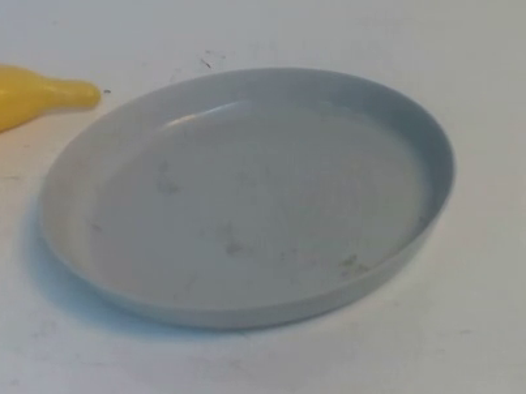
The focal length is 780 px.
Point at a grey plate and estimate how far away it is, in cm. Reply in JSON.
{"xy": [249, 197], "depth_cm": 36.4}
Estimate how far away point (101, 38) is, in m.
0.49
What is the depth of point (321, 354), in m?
0.30
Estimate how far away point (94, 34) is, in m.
0.50
